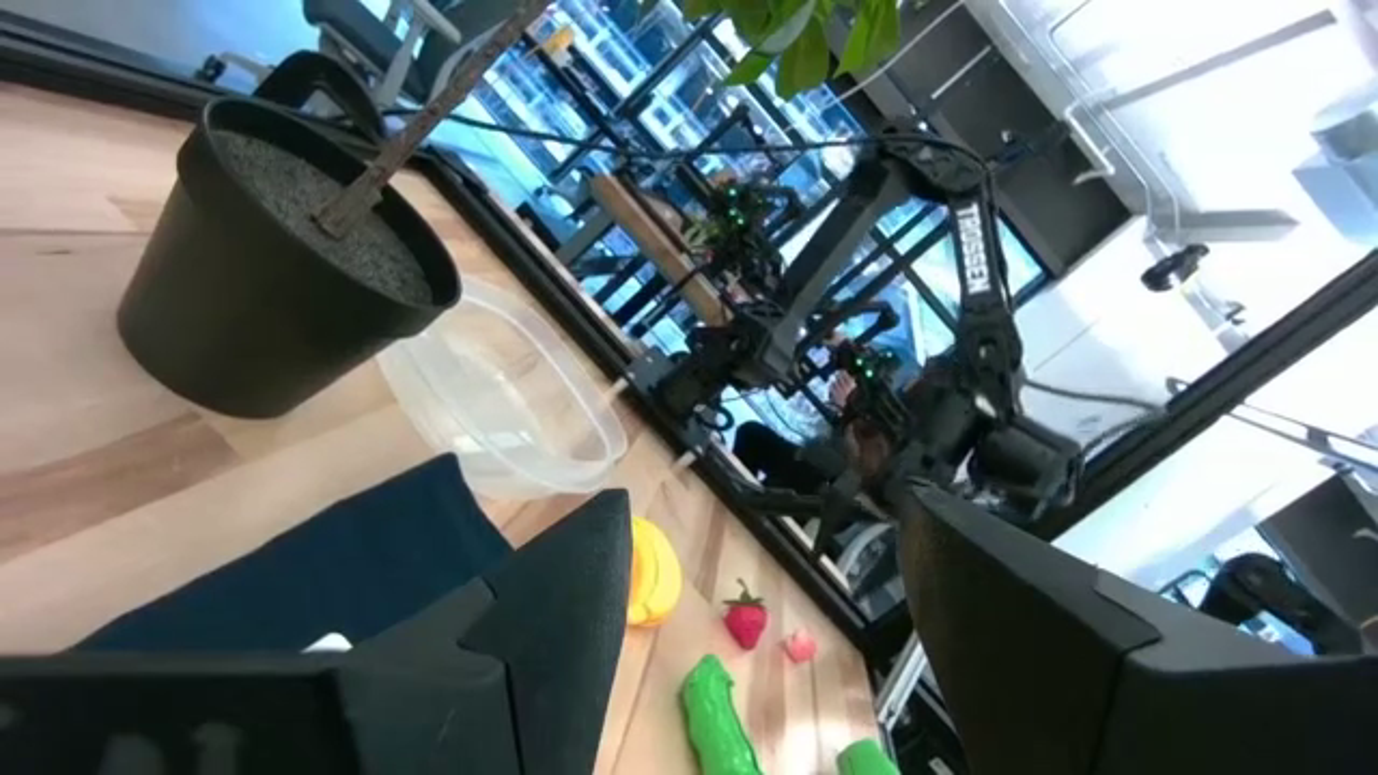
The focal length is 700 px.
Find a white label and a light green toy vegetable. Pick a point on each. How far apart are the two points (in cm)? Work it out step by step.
White label: at (969, 216), depth ≈ 67.4 cm
Light green toy vegetable: at (715, 730), depth ≈ 40.0 cm
Gap in the image plane ≈ 44.6 cm
Depth gap = 67.4 - 40.0 = 27.4 cm
Total distance = √(gap in the image plane² + depth gap²) = √(44.6² + 27.4²) = 52.3 cm
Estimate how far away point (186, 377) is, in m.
0.286
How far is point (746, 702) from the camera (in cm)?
49.9
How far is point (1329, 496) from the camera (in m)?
3.915
